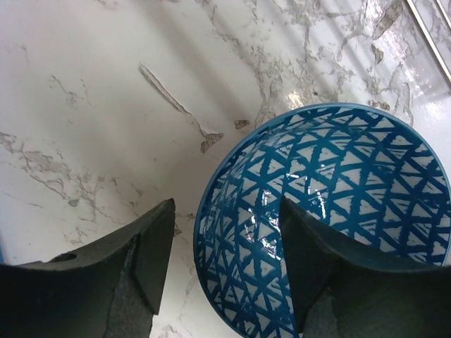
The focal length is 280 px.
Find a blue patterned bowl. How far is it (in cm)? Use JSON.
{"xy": [354, 165], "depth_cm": 15.3}
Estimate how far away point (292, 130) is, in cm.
12.9
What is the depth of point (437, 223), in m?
0.127
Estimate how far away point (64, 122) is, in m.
0.154
